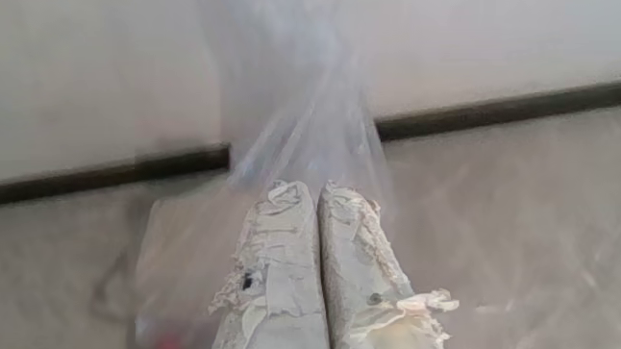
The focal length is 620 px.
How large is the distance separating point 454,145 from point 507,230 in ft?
0.409

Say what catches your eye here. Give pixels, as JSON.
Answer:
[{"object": "trash bag", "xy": [287, 114]}]

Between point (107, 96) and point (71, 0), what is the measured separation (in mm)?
135

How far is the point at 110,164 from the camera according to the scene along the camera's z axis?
28.32 inches

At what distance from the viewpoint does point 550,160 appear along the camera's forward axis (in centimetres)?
80.6

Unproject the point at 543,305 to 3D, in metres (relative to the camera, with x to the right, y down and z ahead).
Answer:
(0.267, 0.151, 0.725)

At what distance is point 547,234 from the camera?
2.500 ft

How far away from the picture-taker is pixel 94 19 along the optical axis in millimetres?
489

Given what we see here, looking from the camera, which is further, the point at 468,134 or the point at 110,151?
the point at 468,134

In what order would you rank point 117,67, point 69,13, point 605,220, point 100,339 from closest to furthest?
point 69,13 < point 117,67 < point 100,339 < point 605,220

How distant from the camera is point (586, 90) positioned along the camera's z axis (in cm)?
80.3

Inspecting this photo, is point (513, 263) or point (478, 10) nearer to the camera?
point (478, 10)

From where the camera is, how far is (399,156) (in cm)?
79.7

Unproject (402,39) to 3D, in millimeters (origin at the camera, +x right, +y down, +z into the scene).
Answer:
(85, -125, 610)

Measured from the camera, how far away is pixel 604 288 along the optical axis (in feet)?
2.420

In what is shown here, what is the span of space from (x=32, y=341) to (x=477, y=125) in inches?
23.59

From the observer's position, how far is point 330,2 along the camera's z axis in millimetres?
534

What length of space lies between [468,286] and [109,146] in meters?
0.440
